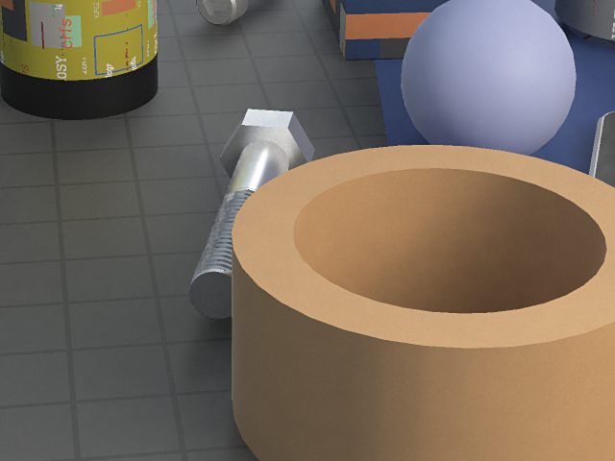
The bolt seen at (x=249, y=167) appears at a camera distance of 0.508 meters.
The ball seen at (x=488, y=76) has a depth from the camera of 0.523 meters.
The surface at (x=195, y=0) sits 0.697 meters from the camera.
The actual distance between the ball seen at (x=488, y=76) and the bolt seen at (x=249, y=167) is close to 0.080 meters.
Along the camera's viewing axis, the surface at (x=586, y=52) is 0.652 meters out.
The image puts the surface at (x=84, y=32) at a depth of 0.572 meters.
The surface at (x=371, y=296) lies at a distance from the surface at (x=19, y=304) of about 0.099 meters.
